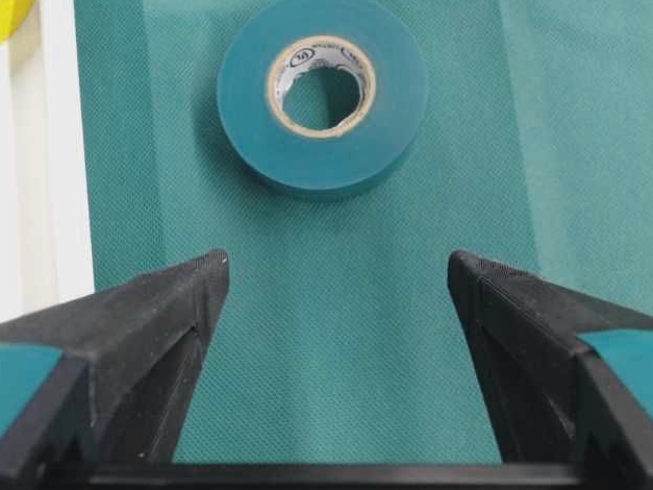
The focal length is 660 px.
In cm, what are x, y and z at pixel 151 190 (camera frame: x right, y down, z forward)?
(-6.4, -2.0, 24.0)

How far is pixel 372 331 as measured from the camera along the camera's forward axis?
22.7 centimetres

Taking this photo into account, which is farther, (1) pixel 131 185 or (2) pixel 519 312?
(1) pixel 131 185

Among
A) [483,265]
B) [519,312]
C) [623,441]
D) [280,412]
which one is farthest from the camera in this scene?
[280,412]

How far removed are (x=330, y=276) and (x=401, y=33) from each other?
0.087 metres

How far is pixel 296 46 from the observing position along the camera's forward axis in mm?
230

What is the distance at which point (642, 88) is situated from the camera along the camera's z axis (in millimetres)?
239

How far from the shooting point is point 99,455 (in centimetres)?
9.6

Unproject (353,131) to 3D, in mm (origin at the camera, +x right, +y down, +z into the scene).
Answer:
(9, -38, 223)

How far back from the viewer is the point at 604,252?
22.8cm

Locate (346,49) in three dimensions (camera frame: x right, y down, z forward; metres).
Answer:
(0.007, -0.068, 0.229)

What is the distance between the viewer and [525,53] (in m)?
0.244

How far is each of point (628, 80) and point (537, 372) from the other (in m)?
0.165

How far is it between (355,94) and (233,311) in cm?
9.0

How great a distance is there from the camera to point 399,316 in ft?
0.747

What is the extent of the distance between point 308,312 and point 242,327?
0.024m

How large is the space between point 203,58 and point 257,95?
0.038 metres

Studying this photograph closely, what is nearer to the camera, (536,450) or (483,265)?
(536,450)

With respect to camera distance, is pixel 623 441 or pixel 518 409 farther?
pixel 518 409

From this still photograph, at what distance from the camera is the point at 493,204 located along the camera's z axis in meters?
0.234

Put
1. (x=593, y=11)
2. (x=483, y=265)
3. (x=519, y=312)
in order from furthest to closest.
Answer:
(x=593, y=11) > (x=483, y=265) > (x=519, y=312)

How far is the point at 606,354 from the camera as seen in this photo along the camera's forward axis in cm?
9.5

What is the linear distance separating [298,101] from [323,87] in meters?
0.011
